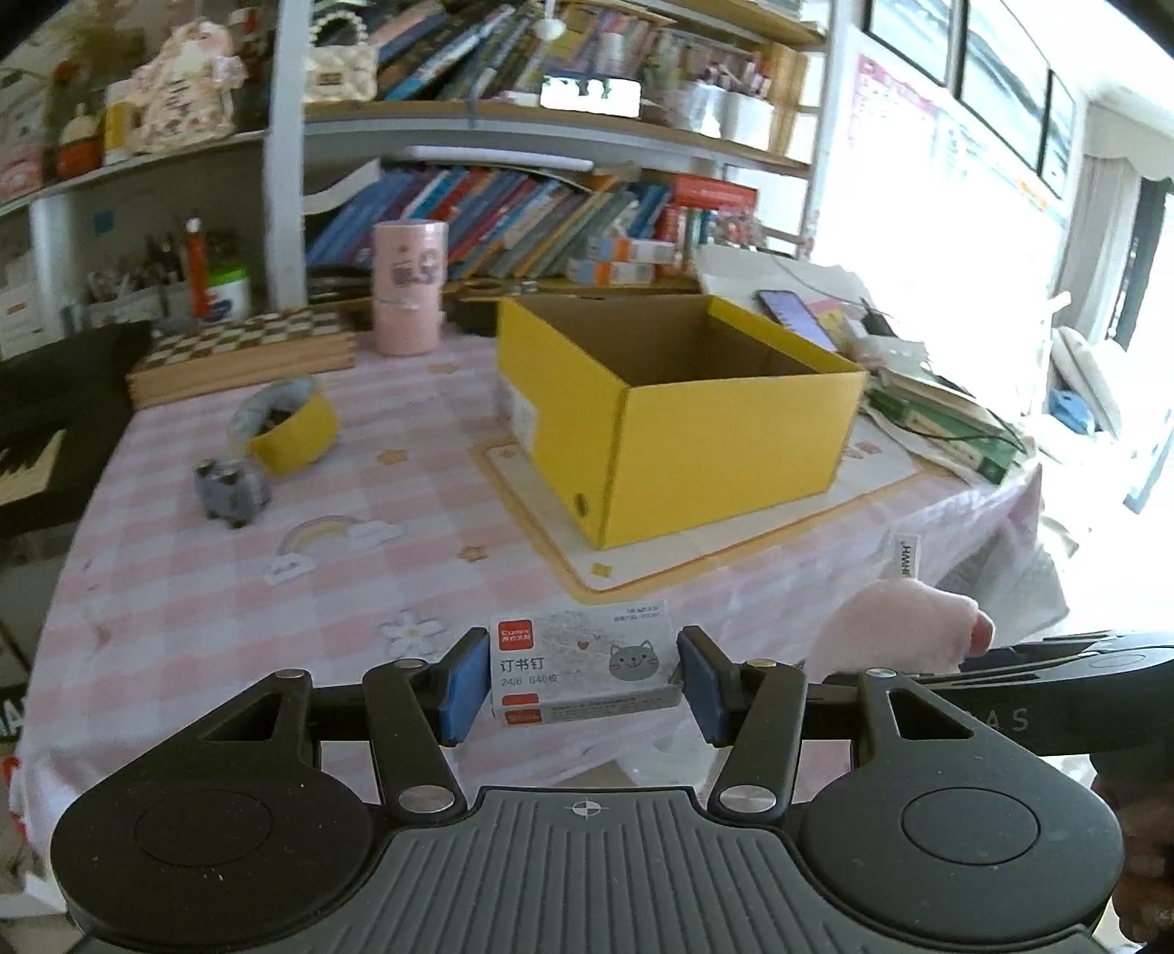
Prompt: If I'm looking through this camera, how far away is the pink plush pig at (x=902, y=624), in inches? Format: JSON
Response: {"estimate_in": 7.3}

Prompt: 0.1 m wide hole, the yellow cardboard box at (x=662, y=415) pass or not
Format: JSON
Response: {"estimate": false}

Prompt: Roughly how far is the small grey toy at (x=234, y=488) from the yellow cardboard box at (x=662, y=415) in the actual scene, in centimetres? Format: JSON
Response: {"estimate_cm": 29.5}

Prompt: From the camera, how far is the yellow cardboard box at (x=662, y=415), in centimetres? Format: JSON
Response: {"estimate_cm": 32.3}

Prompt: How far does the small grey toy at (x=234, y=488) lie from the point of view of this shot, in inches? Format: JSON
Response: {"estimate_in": 12.9}

